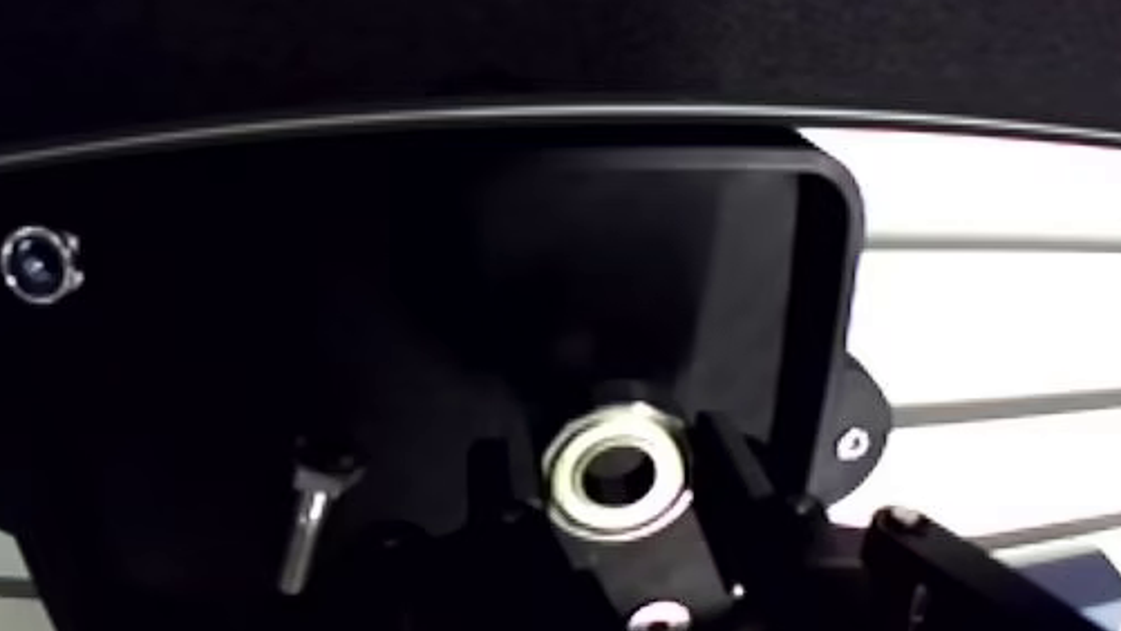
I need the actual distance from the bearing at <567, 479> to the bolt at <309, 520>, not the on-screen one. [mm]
Approximately 63 millimeters
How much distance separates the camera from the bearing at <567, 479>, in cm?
Approximately 17.6 centimeters
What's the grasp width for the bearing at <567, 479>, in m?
Approximately 0.029 meters
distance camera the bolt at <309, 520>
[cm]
Approximately 19.8 centimeters
